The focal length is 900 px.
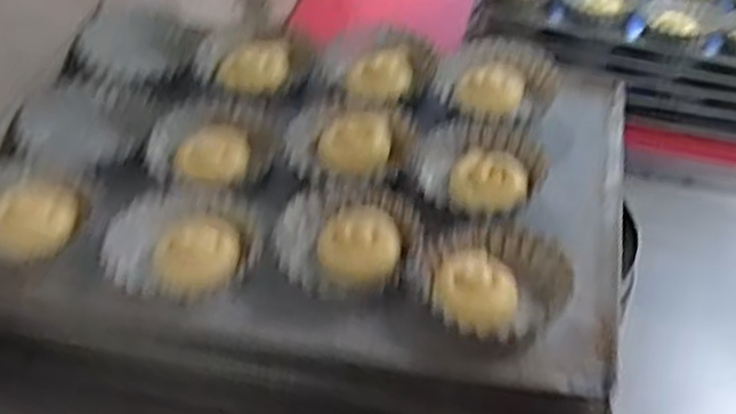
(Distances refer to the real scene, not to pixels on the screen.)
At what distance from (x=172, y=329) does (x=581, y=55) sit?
2.420 feet

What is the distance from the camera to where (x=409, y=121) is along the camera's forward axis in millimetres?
708

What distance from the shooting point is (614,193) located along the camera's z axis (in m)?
0.676

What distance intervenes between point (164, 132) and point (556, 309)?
32.6cm

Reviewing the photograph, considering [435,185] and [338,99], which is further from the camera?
[338,99]

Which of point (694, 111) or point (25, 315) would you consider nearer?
point (25, 315)

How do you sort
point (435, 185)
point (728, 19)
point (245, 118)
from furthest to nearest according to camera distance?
1. point (728, 19)
2. point (245, 118)
3. point (435, 185)

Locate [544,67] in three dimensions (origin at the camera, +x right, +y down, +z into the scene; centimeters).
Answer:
(15.1, -11.9, 76.5)

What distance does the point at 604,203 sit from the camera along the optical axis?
659 mm

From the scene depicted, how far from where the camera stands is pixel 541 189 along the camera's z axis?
65.5 centimetres

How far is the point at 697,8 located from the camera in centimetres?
113.3

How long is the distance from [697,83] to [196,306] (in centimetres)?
78.6

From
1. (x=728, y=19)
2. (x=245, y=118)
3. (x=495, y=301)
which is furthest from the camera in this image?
(x=728, y=19)

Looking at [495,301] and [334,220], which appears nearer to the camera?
[495,301]

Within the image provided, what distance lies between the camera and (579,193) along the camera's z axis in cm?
65.9

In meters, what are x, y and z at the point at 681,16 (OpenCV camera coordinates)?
(0.392, -0.238, 1.112)

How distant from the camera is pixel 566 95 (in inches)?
29.44

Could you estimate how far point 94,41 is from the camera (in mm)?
755

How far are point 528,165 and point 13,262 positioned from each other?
1.203 feet

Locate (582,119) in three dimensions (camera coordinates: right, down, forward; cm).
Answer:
(17.6, -7.2, 73.3)

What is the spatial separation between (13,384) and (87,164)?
0.567ft

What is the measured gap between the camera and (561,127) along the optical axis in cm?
71.7

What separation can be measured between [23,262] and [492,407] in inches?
12.85
